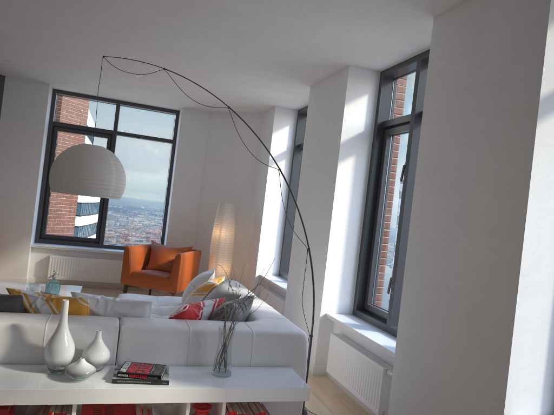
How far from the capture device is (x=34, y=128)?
706cm

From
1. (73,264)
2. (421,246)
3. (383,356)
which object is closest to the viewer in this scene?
(421,246)

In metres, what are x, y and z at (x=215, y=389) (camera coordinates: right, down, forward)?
(-0.35, 1.01, 2.67)

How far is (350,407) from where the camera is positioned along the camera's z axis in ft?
12.8

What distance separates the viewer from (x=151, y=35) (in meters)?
4.43

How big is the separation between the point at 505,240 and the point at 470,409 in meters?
0.94

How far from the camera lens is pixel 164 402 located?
2.59 meters

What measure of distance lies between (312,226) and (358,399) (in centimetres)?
181

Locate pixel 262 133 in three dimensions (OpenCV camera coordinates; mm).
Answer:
(-217, -1128, 7277)

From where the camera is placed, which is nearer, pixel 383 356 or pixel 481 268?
pixel 481 268

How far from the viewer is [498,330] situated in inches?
98.2

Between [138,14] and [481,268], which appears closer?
[481,268]

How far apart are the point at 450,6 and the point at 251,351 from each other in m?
2.62

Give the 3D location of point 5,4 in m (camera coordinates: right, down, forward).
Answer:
(-2.31, -1.73, 4.08)

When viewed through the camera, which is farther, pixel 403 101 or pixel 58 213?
pixel 58 213

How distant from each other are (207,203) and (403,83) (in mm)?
4137

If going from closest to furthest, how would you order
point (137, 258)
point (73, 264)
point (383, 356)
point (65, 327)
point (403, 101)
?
point (65, 327) < point (383, 356) < point (403, 101) < point (137, 258) < point (73, 264)

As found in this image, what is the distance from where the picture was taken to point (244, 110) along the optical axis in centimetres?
737

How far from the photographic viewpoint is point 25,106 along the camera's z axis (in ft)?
23.0

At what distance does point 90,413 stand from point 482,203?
2487mm

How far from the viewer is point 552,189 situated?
96.8 inches

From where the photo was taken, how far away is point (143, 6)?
3772 mm

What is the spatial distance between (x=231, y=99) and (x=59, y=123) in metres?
2.91
